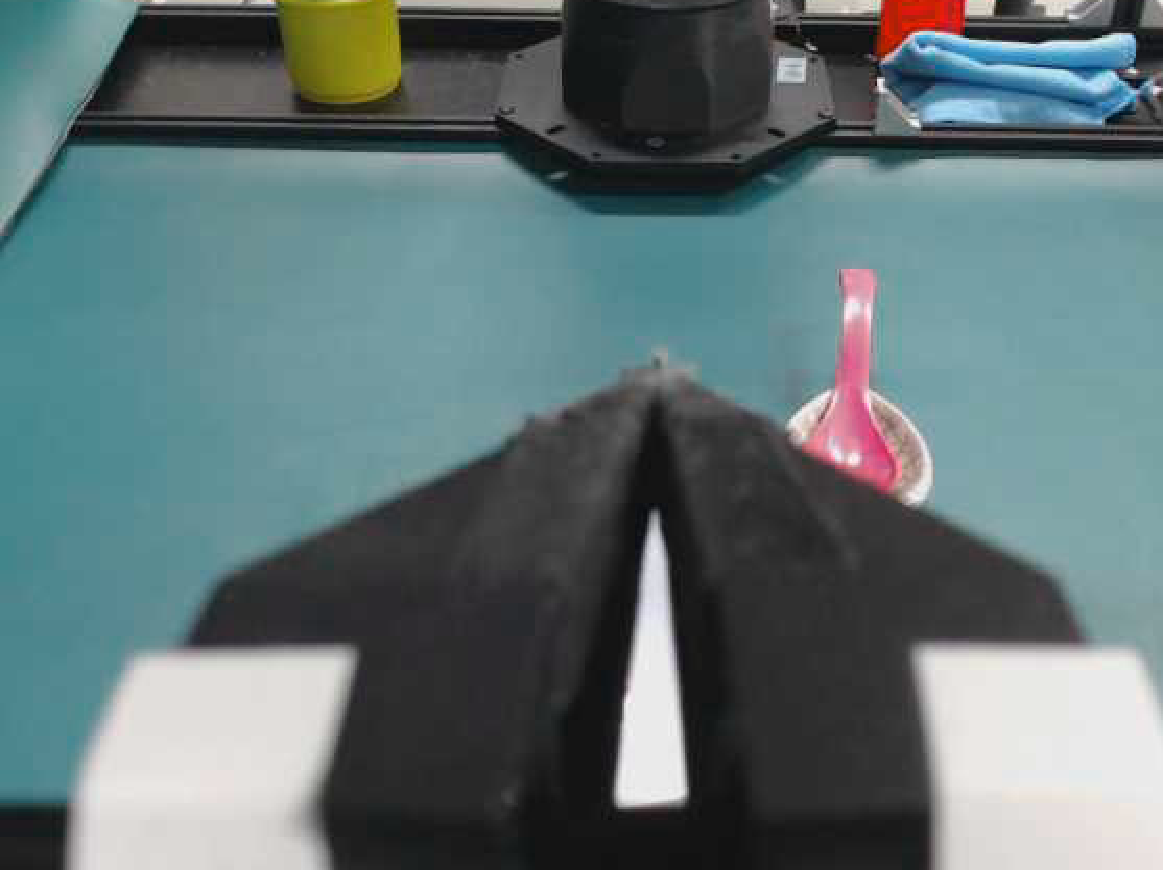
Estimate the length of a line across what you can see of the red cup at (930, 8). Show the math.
Actual size ≈ 5.6 cm
Edges: (882, 6), (965, 10)
Size in pixels = √((965 - 882)² + (10 - 6)²) = 83 px
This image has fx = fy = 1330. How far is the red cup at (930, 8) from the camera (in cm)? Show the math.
Distance = focal length × actual size / size in pixels = 1330 × 5.6 / 83 = 89.7 cm
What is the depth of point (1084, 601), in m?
0.528
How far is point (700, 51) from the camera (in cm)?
76.3
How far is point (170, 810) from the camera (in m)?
0.058
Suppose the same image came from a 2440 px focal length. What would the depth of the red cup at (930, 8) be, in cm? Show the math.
Distance = focal length × actual size / size in pixels = 2440 × 5.6 / 83 = 164.6 cm
